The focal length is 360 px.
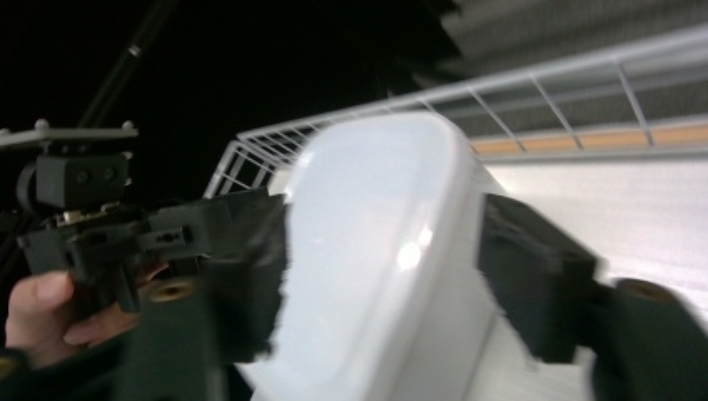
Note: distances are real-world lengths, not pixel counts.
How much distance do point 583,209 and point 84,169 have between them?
401mm

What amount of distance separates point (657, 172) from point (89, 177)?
43.6 centimetres

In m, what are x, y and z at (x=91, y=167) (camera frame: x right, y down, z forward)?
(-0.174, -0.021, 0.239)

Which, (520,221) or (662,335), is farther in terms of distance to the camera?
(520,221)

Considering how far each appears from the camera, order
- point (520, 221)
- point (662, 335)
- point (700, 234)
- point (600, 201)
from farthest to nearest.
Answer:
point (600, 201)
point (700, 234)
point (520, 221)
point (662, 335)

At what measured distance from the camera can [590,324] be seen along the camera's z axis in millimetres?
63

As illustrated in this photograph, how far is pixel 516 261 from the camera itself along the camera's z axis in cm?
7.3

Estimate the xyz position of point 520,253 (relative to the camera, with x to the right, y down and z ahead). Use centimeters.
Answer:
(3.3, 1.0, 7.1)

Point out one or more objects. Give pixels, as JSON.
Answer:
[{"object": "tub", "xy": [368, 226]}]

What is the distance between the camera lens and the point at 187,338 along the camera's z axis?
2.20 inches

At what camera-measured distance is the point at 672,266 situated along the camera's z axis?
0.890 ft

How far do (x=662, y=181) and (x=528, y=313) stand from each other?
0.323 m

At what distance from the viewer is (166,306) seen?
0.061 m

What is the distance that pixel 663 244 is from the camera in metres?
0.280

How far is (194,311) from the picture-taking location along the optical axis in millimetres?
60

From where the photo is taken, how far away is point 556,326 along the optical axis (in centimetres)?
6.4

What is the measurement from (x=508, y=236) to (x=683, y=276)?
0.940 feet

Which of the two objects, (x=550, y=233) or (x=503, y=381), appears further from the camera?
(x=503, y=381)
